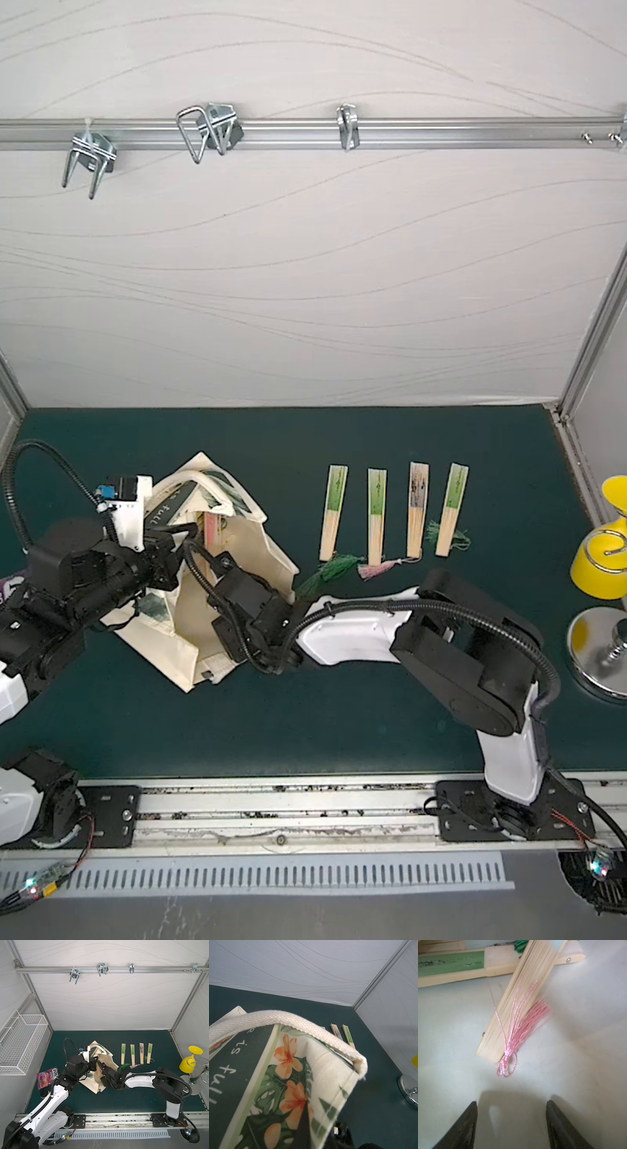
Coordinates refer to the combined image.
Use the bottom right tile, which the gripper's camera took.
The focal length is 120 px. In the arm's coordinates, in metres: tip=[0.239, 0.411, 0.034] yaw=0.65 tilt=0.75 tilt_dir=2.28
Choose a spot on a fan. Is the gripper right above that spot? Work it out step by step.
Fan: at (517, 994)
Spot straight below the gripper: (508, 1107)
Error right in the image ≈ 0.009 m
Error up in the image ≈ 0.089 m
Image right, in the arm's axes = (cos(yaw), sin(yaw)) = (cos(0.65), sin(0.65)) = (0.796, 0.605)
Image up, in the arm's axes = (-sin(yaw), cos(yaw)) = (-0.605, 0.796)
Move = error right * image right + error up * image up = 0.009 * (0.796, 0.605) + 0.089 * (-0.605, 0.796) = (-0.047, 0.076) m
New position = tip + move = (0.239, 0.411) + (-0.047, 0.076) = (0.192, 0.487) m
Distance to move = sqrt((-0.047)^2 + 0.076^2) = 0.089 m
Lined up (within 0.02 m)? 0.089 >= 0.02, so no
